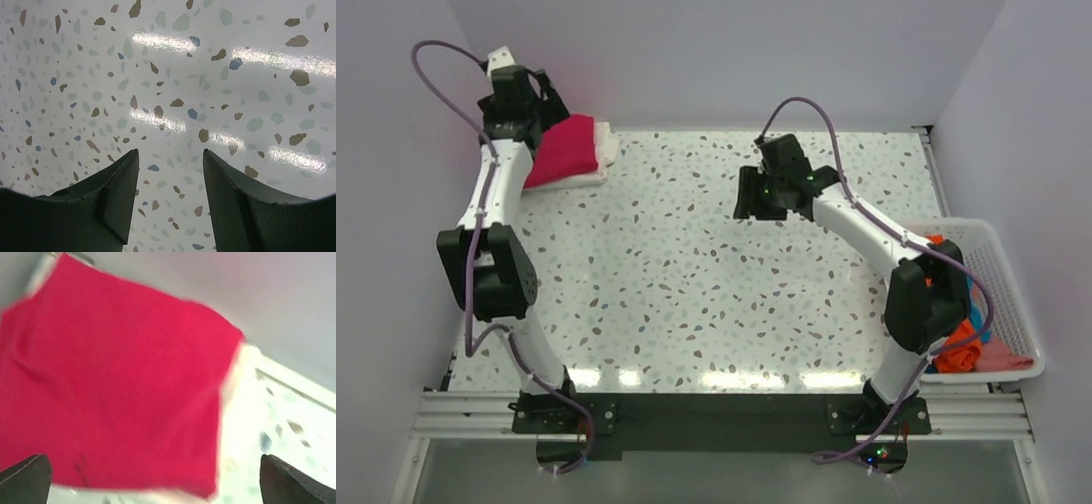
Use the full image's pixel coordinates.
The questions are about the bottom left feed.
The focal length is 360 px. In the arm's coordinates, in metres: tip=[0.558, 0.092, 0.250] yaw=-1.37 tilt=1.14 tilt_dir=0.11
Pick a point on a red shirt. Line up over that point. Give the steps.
Red shirt: at (102, 390)
Going straight down, the gripper lands at: (123, 489)
Gap right in the image ≈ -0.023 m
Gap up in the image ≈ 0.088 m
Image right, in the arm's axes = (cos(yaw), sin(yaw)) = (cos(-1.37), sin(-1.37)) = (0.199, -0.980)
Image up, in the arm's axes = (-sin(yaw), cos(yaw)) = (0.980, 0.199)
Move = gap right * image right + gap up * image up = -0.023 * (0.199, -0.980) + 0.088 * (0.980, 0.199) = (0.082, 0.040) m
Target = tip + move = (0.558, 0.092) + (0.082, 0.040) = (0.640, 0.132) m
Distance to move = sqrt(0.082^2 + 0.040^2) = 0.091 m
Lined up before moving (within 0.02 m)? 0.091 >= 0.02, so no
